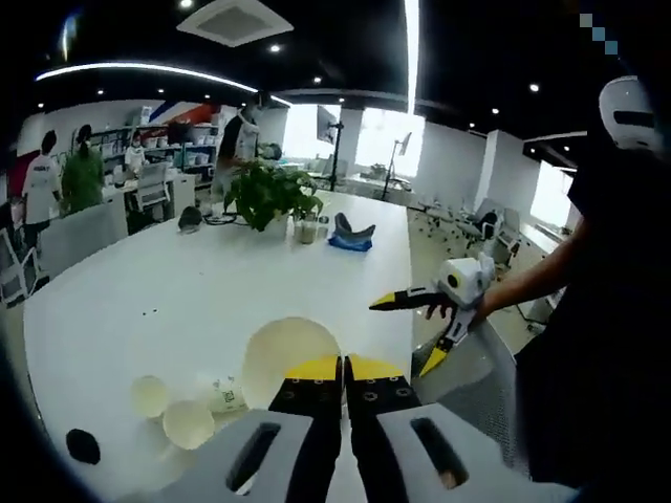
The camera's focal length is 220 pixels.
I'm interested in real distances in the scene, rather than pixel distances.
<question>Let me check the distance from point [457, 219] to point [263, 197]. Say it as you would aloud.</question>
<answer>Three hundred seventy-two centimetres.</answer>
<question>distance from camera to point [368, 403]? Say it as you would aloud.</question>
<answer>Six centimetres.</answer>
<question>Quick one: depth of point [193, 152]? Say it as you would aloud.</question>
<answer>Four hundred forty-four centimetres.</answer>
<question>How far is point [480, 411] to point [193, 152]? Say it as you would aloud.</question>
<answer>Six hundred forty-nine centimetres.</answer>
